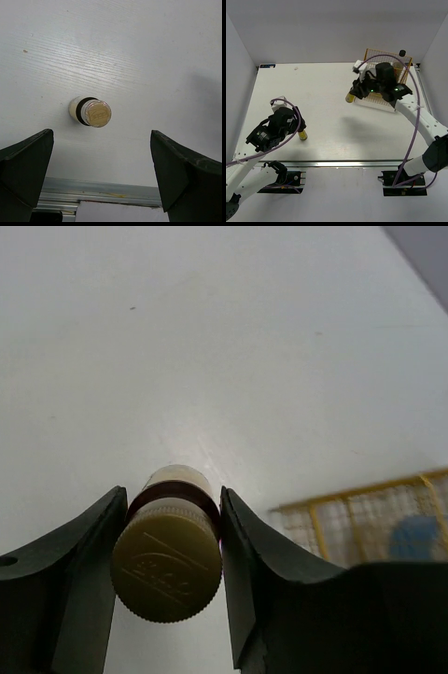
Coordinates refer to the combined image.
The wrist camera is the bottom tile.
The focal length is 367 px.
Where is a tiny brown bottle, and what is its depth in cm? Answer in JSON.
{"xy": [167, 566], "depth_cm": 10.2}
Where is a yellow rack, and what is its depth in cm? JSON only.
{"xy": [376, 506], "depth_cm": 40.0}
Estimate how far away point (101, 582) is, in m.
0.108
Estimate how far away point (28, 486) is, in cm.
38.6
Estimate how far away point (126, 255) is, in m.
0.455
